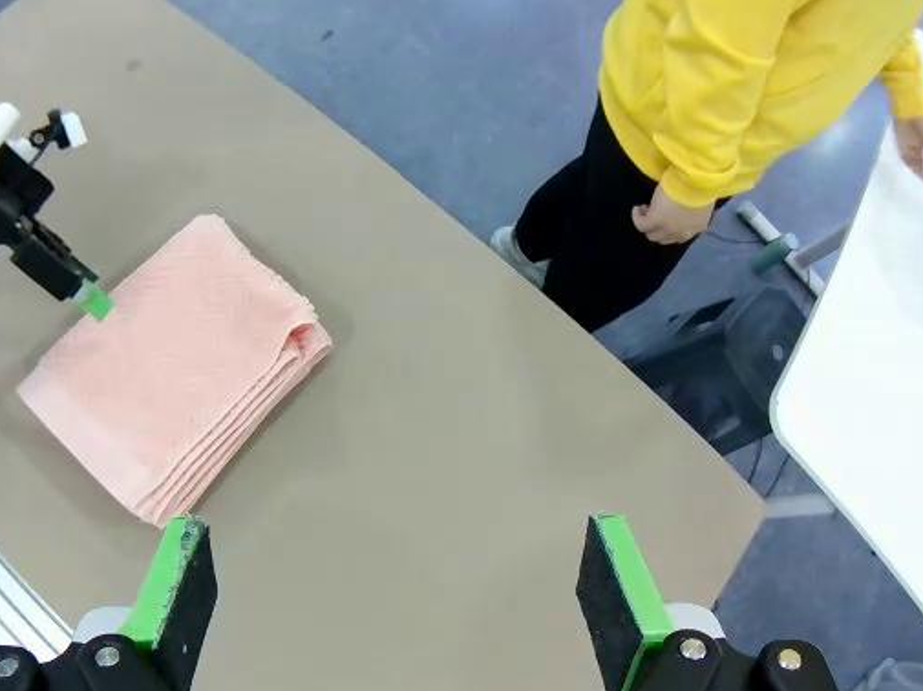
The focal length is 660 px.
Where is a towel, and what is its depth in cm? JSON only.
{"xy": [180, 390], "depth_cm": 59.7}
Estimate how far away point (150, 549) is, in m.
0.61
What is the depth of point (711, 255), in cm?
179.4
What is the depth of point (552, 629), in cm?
62.8
